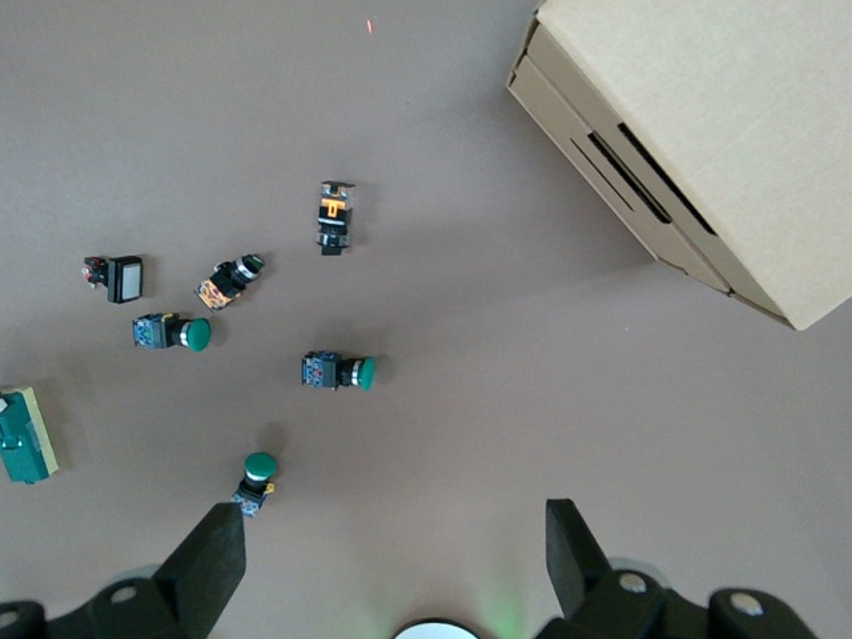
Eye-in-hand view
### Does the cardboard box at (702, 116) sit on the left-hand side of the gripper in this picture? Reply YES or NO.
NO.

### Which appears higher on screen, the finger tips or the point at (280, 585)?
The finger tips.

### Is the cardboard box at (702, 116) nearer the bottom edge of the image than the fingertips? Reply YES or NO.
NO.

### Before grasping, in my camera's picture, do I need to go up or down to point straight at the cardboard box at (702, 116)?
Up.

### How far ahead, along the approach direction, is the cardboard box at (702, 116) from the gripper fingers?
13.2 cm.

